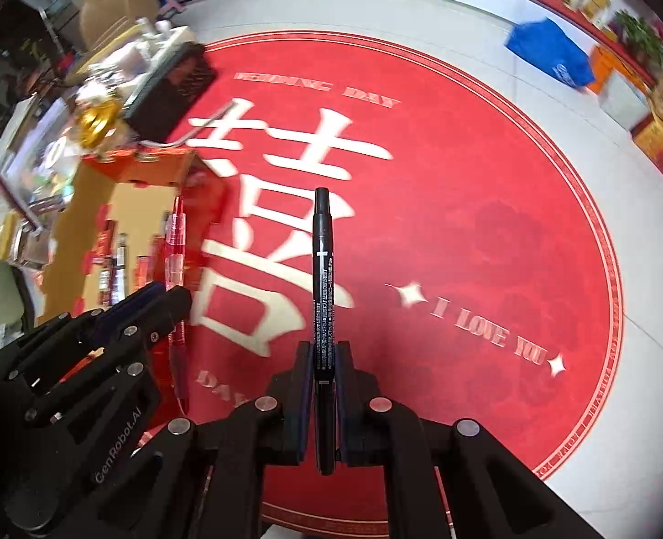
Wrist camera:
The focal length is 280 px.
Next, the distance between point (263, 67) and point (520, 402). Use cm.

56.0

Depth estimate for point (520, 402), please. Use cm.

22.5

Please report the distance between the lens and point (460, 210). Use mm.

270

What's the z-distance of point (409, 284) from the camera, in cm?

26.4

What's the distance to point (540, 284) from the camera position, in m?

0.244

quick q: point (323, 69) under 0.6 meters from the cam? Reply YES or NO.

YES.

